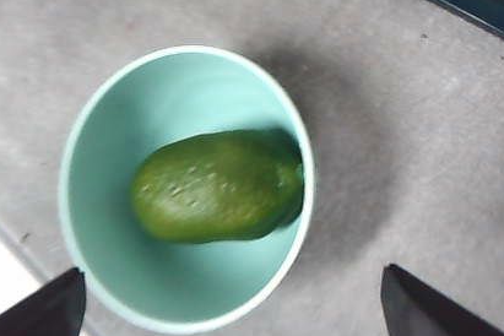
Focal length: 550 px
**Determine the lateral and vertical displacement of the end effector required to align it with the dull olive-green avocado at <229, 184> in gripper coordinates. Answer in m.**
Left 0.002 metres; down 0.024 metres

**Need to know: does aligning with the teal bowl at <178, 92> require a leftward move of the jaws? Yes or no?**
Yes

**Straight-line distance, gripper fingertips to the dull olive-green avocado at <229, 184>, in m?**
~0.108 metres

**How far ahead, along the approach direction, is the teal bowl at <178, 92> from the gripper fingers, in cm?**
~16.0 centimetres

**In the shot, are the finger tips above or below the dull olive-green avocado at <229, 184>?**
Below

